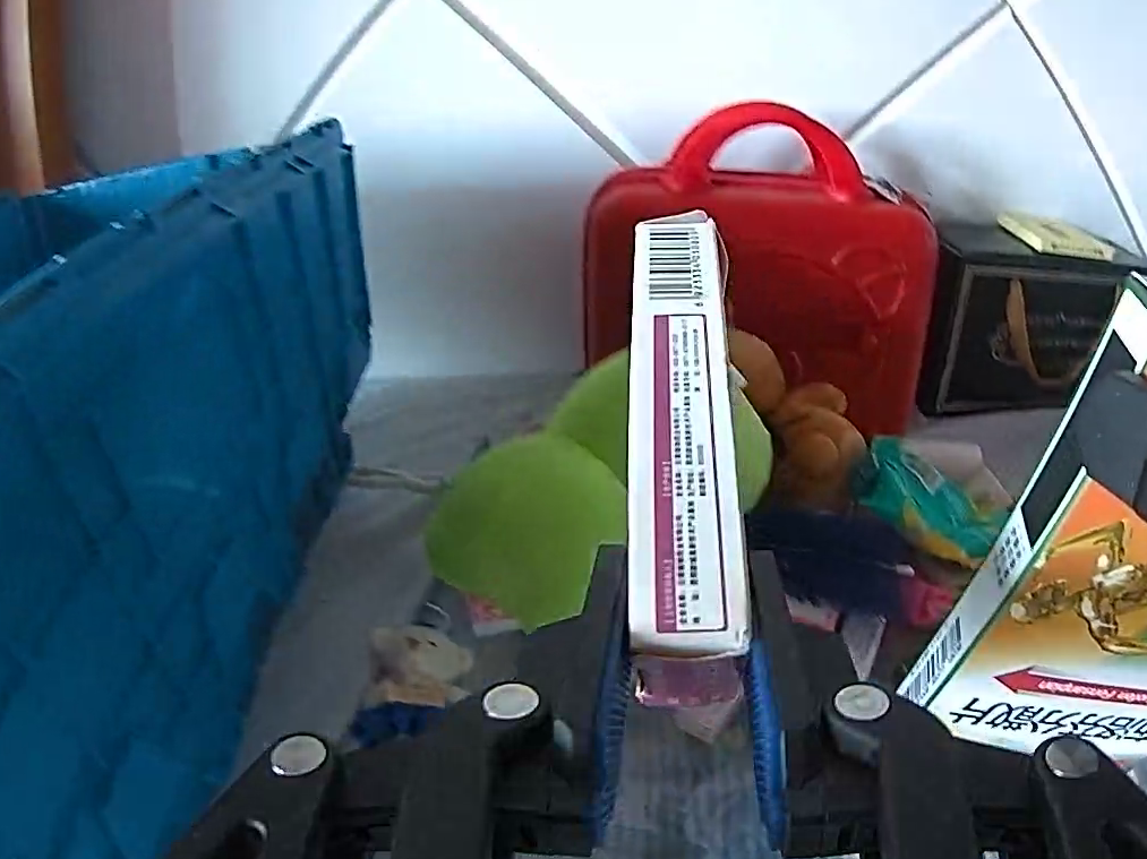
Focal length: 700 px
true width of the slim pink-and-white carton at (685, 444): 2 centimetres
